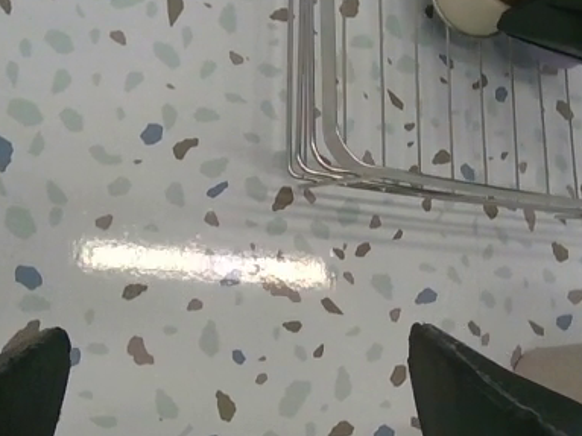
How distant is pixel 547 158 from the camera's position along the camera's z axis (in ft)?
1.660

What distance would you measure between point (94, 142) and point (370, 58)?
0.214 meters

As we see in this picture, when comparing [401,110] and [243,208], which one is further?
[401,110]

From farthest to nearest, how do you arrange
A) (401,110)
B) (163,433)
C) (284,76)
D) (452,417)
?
(401,110), (284,76), (163,433), (452,417)

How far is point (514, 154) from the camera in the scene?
0.491 m

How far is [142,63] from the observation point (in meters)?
0.377

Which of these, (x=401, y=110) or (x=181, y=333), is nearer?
(x=181, y=333)

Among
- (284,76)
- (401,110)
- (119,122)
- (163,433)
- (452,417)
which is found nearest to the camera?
(452,417)

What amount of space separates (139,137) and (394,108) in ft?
0.635

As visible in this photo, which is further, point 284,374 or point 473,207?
point 473,207

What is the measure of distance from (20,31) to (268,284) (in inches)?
8.52

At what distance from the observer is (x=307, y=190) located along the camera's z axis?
0.409 meters

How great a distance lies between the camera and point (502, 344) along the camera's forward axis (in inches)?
17.78

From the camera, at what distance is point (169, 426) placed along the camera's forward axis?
343 mm

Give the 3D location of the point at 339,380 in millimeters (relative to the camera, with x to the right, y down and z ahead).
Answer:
(32, 108, 392)

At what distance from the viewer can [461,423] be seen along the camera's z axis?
0.110 meters

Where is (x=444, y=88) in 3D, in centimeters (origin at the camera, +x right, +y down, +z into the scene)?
(12.1, -10.2, 47.4)

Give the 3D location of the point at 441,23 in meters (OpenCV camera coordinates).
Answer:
(0.121, -0.156, 0.485)

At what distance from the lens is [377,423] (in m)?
0.398

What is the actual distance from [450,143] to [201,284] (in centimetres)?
22.7

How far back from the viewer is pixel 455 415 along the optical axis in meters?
0.113

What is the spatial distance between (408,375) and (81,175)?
0.256 m

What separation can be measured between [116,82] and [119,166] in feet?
0.176
